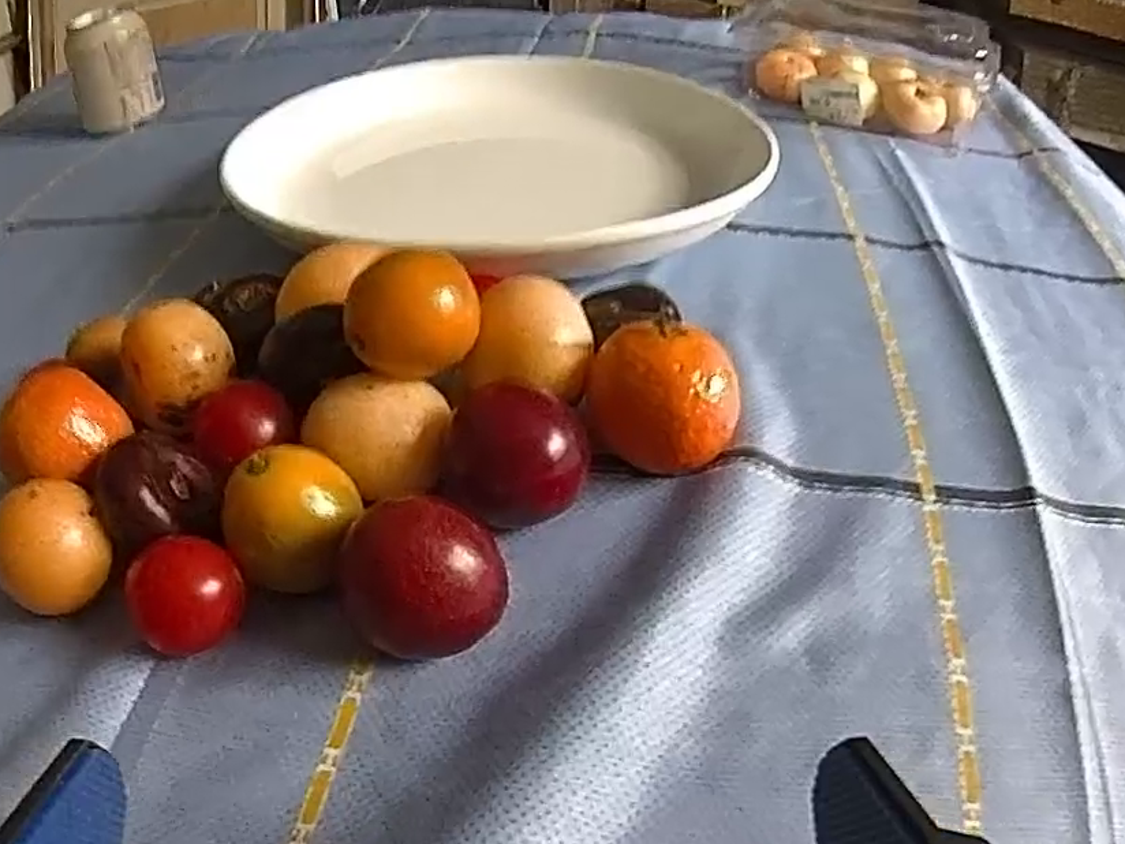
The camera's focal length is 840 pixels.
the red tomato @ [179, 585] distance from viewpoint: 20.0 cm
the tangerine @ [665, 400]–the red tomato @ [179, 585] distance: 13.8 cm
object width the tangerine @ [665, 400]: 4.5 cm
